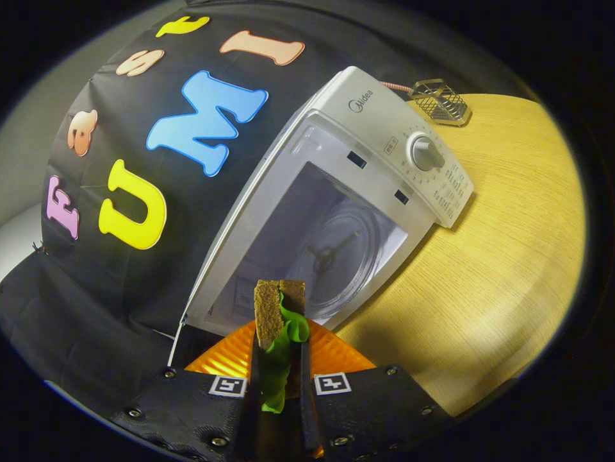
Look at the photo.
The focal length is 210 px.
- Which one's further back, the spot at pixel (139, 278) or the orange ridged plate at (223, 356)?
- the spot at pixel (139, 278)
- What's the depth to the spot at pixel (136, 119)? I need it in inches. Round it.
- 17in
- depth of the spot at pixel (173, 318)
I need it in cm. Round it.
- 72cm
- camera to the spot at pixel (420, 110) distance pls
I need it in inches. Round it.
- 15in
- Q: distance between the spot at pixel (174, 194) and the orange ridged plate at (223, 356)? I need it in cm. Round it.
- 66cm
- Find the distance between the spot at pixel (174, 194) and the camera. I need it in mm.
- 571mm
